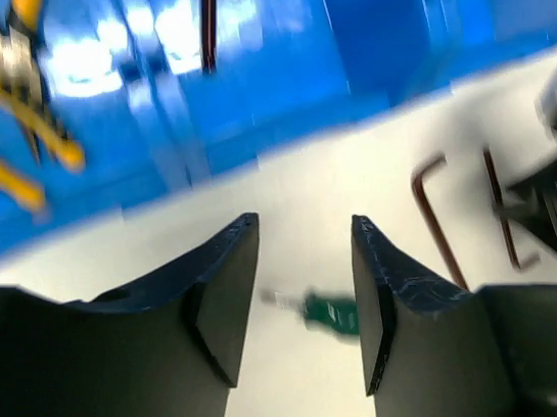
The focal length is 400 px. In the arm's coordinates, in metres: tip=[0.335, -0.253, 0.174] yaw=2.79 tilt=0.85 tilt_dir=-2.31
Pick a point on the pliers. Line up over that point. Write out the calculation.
Pliers: at (22, 87)
Where the gripper would land: (227, 177)
Offset right in the image ≈ -0.120 m
Offset up in the image ≈ 0.059 m
Image right, in the arm's axes = (cos(yaw), sin(yaw)) = (cos(2.79), sin(2.79)) = (-0.939, 0.344)
Image up, in the arm's axes = (-sin(yaw), cos(yaw)) = (-0.344, -0.939)
Move = offset right · image right + offset up · image up = -0.120 · (-0.939, 0.344) + 0.059 · (-0.344, -0.939) = (0.092, -0.097) m
New position = tip + move = (0.335, -0.253) + (0.092, -0.097) = (0.427, -0.350) m
Length of the move = √(0.092² + (-0.097)²) = 0.134 m
Lined up to begin with (within 0.02 m)? 0.134 ≥ 0.02, so no
